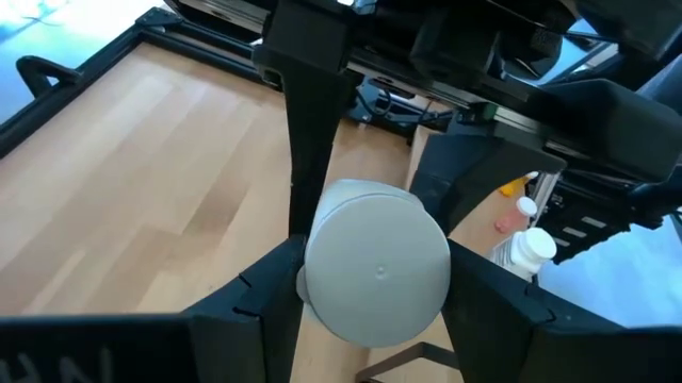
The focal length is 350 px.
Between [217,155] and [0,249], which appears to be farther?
[217,155]

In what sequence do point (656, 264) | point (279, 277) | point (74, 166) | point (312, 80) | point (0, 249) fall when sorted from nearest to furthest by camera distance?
point (279, 277) < point (312, 80) < point (0, 249) < point (74, 166) < point (656, 264)

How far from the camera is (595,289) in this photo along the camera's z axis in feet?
4.948

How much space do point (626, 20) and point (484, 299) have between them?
65 millimetres

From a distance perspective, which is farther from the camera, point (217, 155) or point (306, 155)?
point (217, 155)

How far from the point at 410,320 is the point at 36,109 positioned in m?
0.585

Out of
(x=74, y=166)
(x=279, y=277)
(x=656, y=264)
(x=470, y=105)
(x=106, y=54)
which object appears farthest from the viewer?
(x=656, y=264)

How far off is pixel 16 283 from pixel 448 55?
476 millimetres

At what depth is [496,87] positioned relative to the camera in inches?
4.84

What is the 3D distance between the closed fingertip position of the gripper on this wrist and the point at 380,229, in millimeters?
17

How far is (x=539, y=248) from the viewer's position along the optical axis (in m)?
0.387

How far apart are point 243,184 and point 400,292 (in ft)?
1.420

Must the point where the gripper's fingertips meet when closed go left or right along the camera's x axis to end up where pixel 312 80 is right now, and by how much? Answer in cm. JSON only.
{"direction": "left", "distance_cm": 2.0}

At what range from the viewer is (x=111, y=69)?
21.73 inches

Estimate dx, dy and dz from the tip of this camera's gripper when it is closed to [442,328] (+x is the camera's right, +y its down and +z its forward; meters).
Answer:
(0.105, 0.137, 0.291)

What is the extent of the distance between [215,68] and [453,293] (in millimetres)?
631

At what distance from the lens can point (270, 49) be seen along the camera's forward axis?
102 millimetres

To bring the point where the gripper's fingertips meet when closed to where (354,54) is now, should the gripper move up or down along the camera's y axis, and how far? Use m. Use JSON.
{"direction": "up", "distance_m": 0.066}

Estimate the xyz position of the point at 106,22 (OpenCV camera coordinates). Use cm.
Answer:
(-40.8, -29.6, 58.5)

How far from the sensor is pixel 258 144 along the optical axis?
21.32 inches

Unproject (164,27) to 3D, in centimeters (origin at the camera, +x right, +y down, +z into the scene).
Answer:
(-31.1, -29.2, 59.3)

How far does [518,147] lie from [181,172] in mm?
463

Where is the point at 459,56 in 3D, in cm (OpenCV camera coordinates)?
(3.5, -4.2, 10.3)

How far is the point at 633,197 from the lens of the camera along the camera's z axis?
0.647 meters

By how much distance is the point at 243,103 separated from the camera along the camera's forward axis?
0.579 metres

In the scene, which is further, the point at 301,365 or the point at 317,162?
the point at 301,365

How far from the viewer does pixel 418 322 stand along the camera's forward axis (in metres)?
0.097
